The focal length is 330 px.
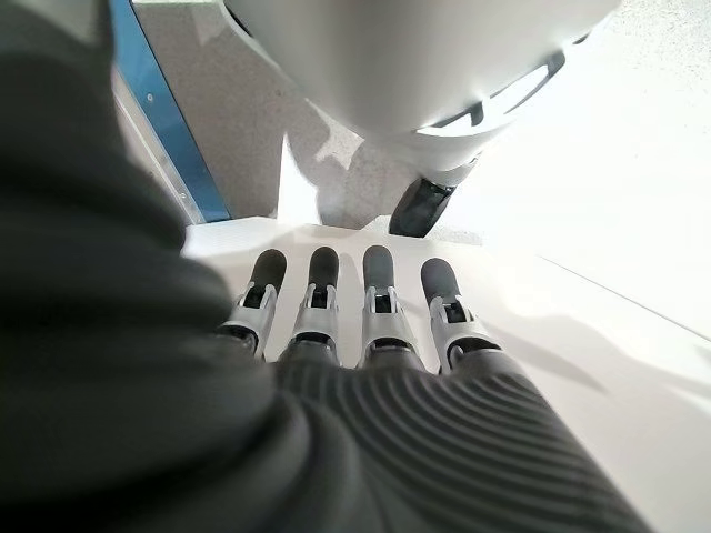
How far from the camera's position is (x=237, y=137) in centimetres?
58.9

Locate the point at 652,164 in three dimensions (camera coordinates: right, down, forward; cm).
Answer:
(48.8, -15.8, 48.7)

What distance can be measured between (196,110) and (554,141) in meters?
0.60

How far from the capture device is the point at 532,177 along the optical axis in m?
0.54

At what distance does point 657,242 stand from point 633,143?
156 millimetres

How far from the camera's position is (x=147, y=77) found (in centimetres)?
31.9

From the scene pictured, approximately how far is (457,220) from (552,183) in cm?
15.2

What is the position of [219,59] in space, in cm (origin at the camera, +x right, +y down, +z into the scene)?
(-18.2, -35.3, 55.2)

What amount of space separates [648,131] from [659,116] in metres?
0.02

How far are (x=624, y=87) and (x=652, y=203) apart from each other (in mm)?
180

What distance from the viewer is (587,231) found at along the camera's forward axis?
0.53 metres

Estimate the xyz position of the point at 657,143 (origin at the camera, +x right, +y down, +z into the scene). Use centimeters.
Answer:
(48.7, -18.7, 47.9)

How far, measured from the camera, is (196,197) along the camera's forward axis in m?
0.42

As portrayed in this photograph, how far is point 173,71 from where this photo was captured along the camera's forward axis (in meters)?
0.57

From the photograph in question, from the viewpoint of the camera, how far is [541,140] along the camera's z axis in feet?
1.71

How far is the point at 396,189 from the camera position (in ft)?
1.83

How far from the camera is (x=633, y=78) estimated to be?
1.483 ft

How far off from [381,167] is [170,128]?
32.6 cm
